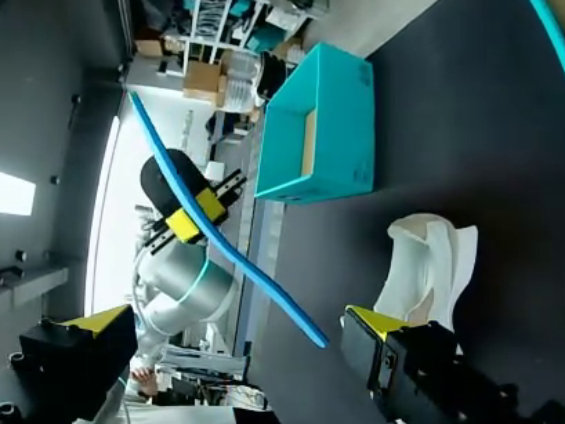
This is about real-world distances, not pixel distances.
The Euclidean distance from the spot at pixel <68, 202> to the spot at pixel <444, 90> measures 524 centimetres.
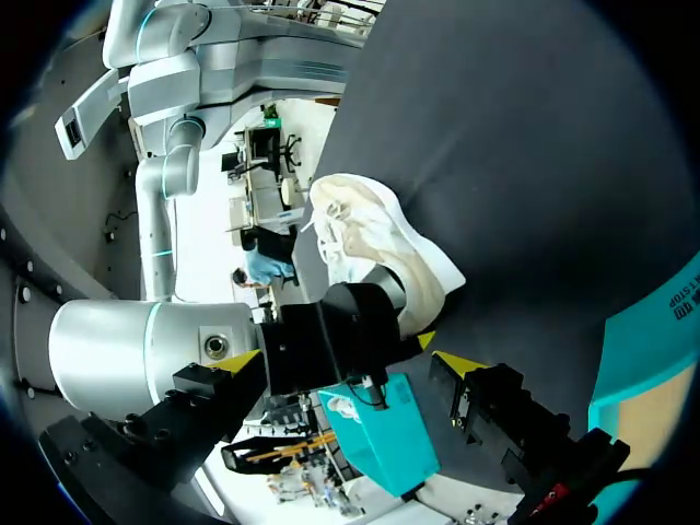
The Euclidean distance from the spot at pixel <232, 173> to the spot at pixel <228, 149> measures 81 centimetres.
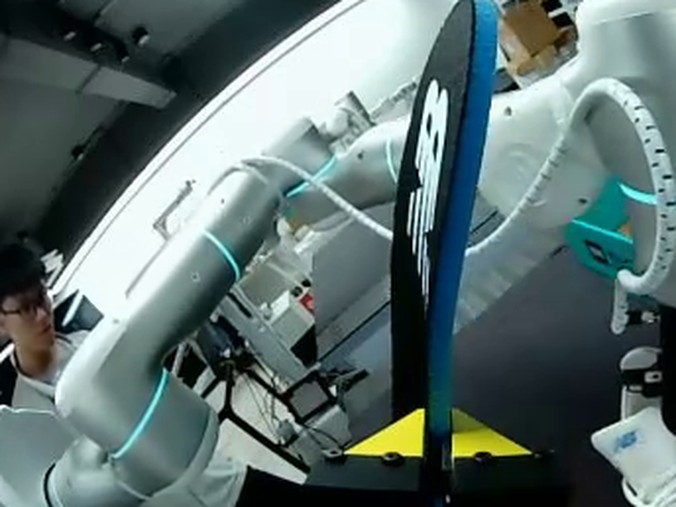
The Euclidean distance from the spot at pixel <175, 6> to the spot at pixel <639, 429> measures 450 centimetres.
